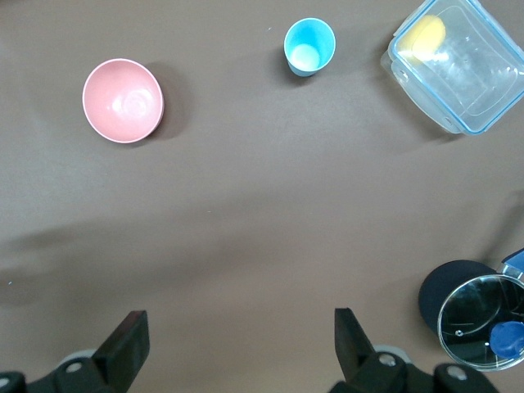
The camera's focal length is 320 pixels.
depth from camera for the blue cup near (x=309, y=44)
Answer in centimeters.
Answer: ~53.8 centimeters
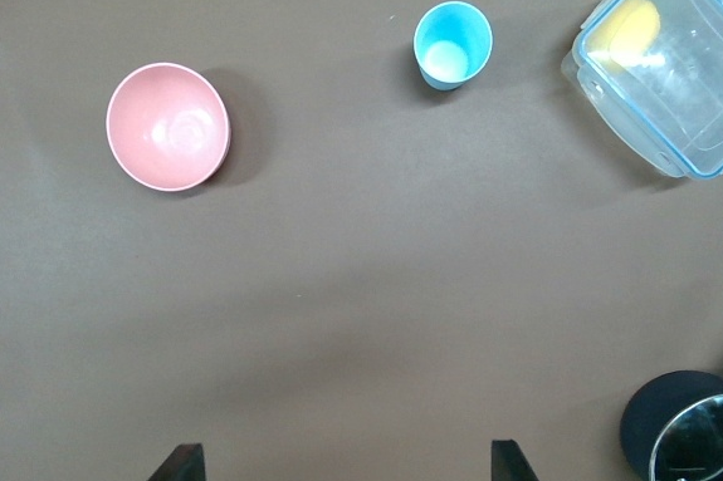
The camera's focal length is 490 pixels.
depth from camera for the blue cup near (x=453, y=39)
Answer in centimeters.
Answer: ~53.8 centimeters
